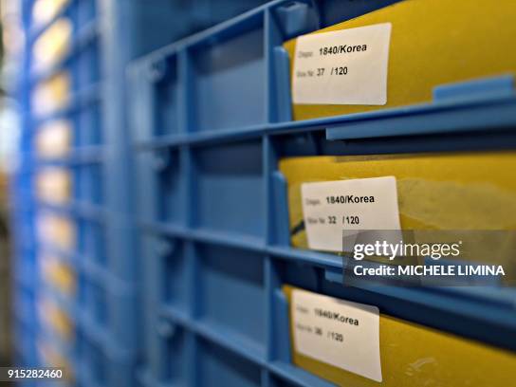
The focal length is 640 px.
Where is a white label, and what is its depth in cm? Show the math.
Location: (342, 66)
Opposite edges: (292, 81), (388, 53)
Size in the image = sqrt((388 - 292)**2 + (81 - 53)**2) = 100 px
True size ~ 6.2 cm
Depth = focal length * true size / size in the image = 640 * 6.2 / 100 = 39.7 cm
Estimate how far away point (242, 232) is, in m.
0.475
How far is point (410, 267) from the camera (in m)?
0.369
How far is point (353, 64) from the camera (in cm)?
39.2
